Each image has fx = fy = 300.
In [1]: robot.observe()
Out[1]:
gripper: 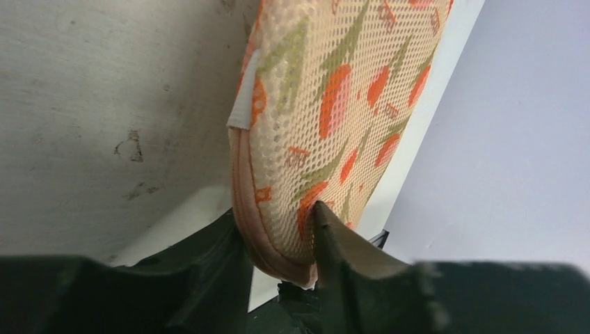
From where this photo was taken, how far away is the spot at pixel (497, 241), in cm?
About 61.5 centimetres from the camera.
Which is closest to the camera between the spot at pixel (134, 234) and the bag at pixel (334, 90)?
The bag at pixel (334, 90) is the nearer one.
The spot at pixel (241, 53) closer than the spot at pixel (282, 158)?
no
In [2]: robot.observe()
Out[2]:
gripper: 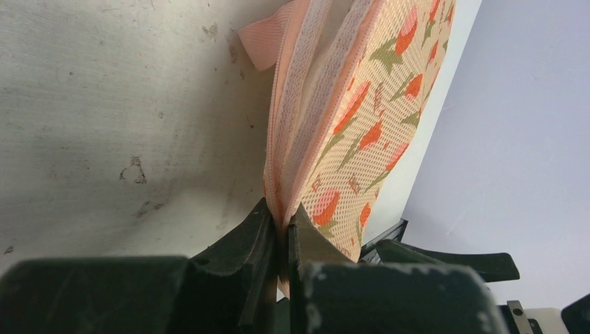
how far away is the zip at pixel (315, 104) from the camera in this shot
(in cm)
Around 11.0 centimetres.
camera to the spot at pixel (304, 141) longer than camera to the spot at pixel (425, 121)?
no
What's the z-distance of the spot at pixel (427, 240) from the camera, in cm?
Its depth is about 69.4 centimetres.
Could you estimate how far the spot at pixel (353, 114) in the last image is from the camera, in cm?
The depth is 15.6 centimetres.
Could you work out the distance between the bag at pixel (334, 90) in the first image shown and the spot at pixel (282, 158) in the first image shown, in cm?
Around 3.6 centimetres, point to point.
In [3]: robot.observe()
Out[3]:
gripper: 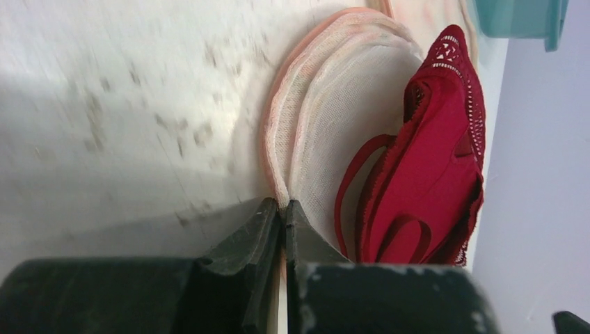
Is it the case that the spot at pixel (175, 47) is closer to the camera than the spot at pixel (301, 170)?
yes
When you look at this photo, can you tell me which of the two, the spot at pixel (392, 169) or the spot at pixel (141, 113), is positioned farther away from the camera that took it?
The more distant is the spot at pixel (392, 169).
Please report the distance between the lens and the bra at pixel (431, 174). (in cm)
16.7 centimetres.
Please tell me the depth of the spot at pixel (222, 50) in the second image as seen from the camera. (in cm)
It's about 14.8 centimetres away.
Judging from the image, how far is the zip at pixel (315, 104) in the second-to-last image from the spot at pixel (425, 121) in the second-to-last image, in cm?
About 49.3 centimetres, straight-line.
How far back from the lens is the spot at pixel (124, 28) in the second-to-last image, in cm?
11.0 centimetres.
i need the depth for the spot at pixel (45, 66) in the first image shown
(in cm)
The depth is 8.7 centimetres.
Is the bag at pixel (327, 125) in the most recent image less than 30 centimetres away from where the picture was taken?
yes
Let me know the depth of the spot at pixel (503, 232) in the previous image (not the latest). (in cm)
The spot at pixel (503, 232) in the previous image (not the latest) sits about 61.3 centimetres away.
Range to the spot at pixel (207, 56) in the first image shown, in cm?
Roughly 13.0 centimetres.
